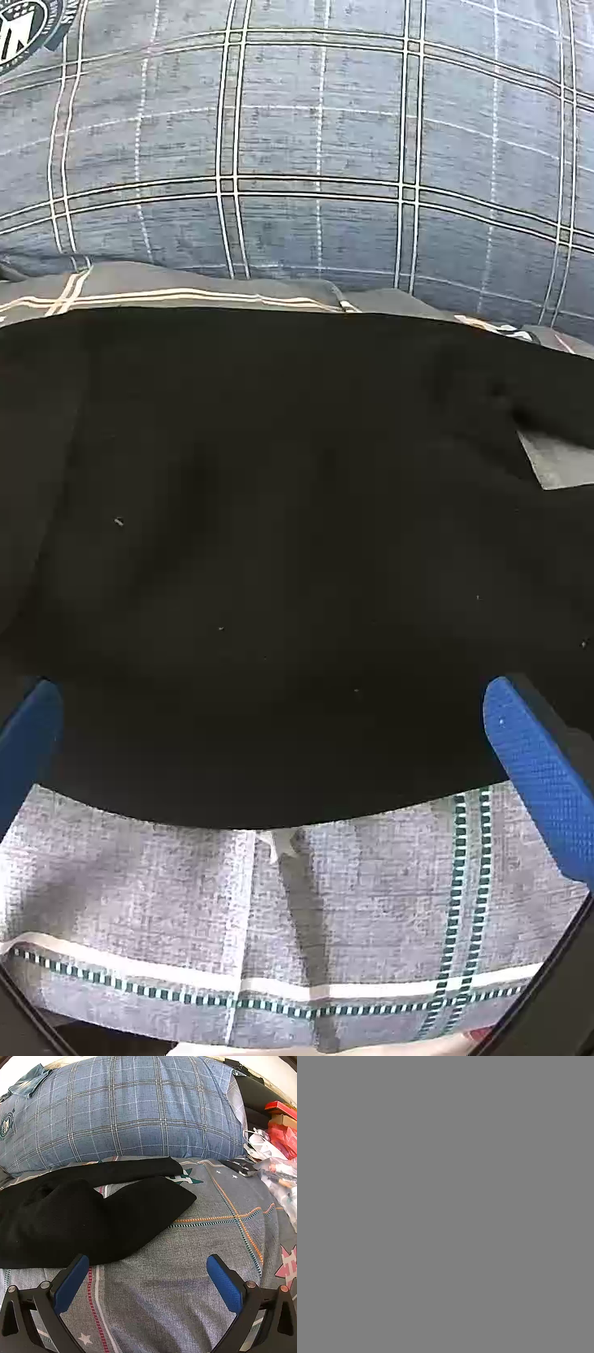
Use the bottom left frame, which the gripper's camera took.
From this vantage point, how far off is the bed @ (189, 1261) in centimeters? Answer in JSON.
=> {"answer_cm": 15.7}
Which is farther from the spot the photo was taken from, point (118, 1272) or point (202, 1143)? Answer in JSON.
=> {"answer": "point (202, 1143)"}
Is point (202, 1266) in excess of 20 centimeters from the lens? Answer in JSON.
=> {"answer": false}
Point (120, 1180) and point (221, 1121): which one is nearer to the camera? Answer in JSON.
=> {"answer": "point (120, 1180)"}
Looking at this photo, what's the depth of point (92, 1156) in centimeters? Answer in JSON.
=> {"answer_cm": 44.0}
